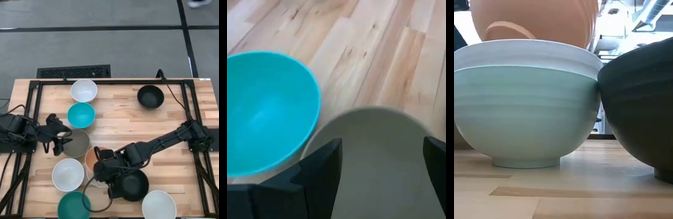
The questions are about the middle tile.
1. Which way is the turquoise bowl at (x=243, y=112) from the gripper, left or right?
Left
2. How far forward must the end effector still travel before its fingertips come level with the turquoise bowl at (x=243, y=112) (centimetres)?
14.7 cm
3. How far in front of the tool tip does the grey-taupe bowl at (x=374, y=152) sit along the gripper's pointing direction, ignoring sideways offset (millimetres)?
127 mm
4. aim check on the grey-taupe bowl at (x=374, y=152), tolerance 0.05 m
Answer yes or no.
No
